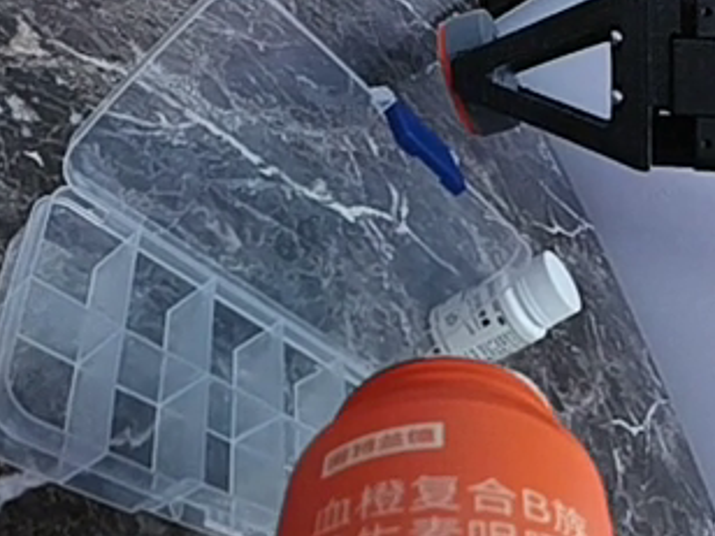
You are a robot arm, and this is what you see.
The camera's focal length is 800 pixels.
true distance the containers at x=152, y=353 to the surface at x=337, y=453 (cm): 10.5
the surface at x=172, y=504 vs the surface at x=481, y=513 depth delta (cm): 8.7
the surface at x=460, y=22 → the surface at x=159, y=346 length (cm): 17.8
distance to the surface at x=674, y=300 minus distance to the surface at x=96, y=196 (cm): 53.0
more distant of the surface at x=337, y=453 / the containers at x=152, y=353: containers at x=152, y=353
